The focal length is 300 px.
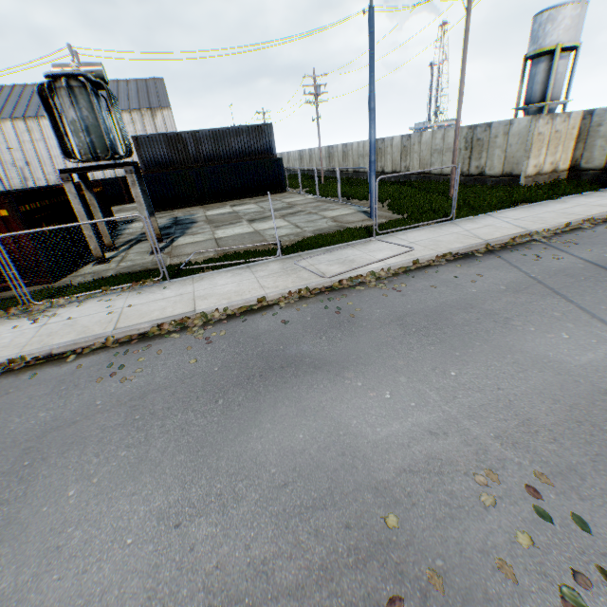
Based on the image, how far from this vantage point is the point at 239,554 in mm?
2984

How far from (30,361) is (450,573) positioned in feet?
27.5

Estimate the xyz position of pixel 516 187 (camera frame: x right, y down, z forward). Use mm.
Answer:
(11137, -6077, 15875)

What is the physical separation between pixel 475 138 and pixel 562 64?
22.0 m

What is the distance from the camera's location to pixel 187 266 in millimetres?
11164

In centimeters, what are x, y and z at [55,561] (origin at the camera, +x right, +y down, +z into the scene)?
(-253, 264, 310)

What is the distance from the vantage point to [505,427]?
12.9ft

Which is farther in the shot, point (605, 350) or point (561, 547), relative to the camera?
point (605, 350)

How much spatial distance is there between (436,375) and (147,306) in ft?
23.7

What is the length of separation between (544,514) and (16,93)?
231 ft

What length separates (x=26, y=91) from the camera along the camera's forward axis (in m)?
45.9

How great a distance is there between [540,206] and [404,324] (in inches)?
465

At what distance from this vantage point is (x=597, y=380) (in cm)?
445

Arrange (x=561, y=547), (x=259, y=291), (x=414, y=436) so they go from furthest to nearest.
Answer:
(x=259, y=291) → (x=414, y=436) → (x=561, y=547)

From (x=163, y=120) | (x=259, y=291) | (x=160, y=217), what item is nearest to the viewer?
(x=259, y=291)

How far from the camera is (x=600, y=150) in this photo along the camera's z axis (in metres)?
15.9

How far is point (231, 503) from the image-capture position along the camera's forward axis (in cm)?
344

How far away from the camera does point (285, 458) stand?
3.87m

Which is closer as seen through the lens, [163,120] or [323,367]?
[323,367]

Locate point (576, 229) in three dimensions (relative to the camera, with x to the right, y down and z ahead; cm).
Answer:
(951, -256, 1059)

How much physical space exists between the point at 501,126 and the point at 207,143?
22.7m

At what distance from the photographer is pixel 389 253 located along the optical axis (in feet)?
32.4
